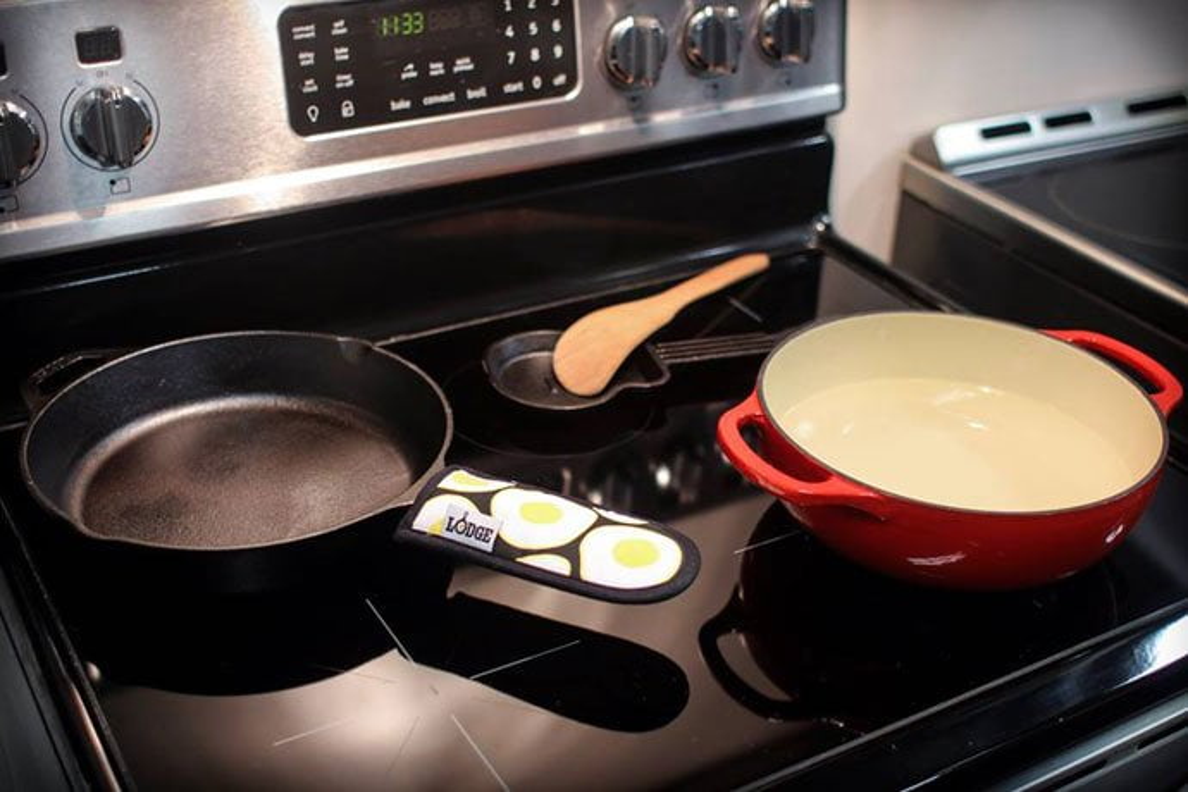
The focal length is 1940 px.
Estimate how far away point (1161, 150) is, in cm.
179.2
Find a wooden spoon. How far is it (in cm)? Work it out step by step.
Location: (634, 326)
Edge pixels: (555, 374), (765, 253)
Size in the image = √((765 − 555)² + (374 − 253)²) = 242 px
Actual size ≈ 17.7 cm
Distance from the camera = focal length × actual size / size in the image = 1940 × 17.7 / 242 = 141.9 cm
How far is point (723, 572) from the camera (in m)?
1.23
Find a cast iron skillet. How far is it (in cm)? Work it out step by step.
Location: (235, 450)
Edge pixels: (24, 474), (451, 426)
Size in the image = √((451 − 24)² + (474 − 426)²) = 430 px
Actual size ≈ 28.7 cm
Distance from the camera = focal length × actual size / size in the image = 1940 × 28.7 / 430 = 129.5 cm
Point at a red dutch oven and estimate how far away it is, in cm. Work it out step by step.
Location: (956, 445)
Edge pixels: (718, 427), (1163, 458)
Size in the image = √((1163 − 718)² + (458 − 427)²) = 446 px
Actual size ≈ 29.4 cm
Distance from the camera = focal length × actual size / size in the image = 1940 × 29.4 / 446 = 127.9 cm
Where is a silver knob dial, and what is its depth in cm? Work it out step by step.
Location: (112, 126)
Edge pixels: (95, 88), (128, 166)
Size in the image = √((128 − 95)² + (166 − 88)²) = 85 px
Actual size ≈ 5.6 cm
Distance from the camera = focal length × actual size / size in the image = 1940 × 5.6 / 85 = 127.8 cm
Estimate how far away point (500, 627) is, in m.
1.18
